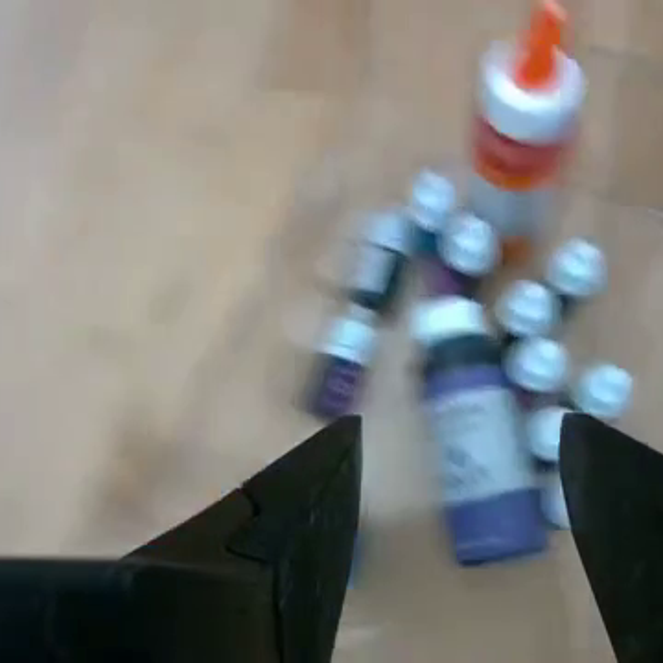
Prompt: Q: how far are the fingertips from the purple-capped bottle at (470, 407)? Answer in m.
Response: That's about 0.096 metres.

Prompt: What is the fingertip distance to the purple bottle at (466, 247)? Answer in m.
Response: roughly 0.125 metres

